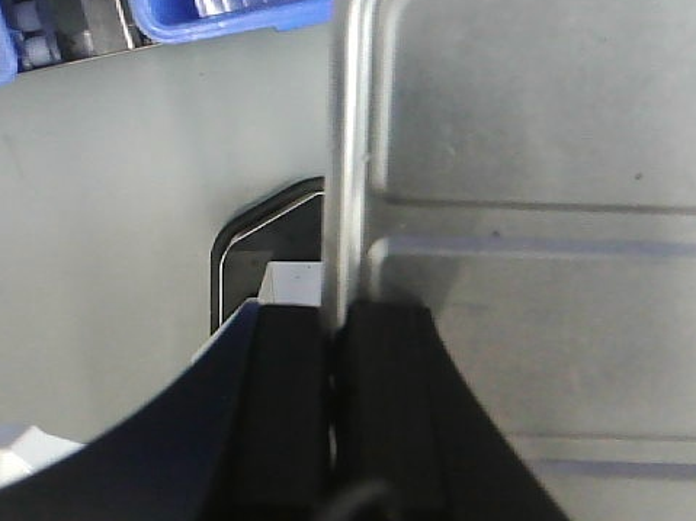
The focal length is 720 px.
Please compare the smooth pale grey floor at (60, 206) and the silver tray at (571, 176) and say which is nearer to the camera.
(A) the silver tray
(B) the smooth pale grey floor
A
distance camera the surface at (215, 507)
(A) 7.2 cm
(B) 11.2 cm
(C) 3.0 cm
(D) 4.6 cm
A
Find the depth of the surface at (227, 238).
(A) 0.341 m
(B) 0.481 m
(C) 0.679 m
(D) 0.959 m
D
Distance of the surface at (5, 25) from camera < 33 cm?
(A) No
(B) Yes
A
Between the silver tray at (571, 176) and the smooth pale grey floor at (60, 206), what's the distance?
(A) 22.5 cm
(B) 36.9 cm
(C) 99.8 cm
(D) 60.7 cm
C
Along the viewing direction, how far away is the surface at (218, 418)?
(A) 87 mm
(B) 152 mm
A
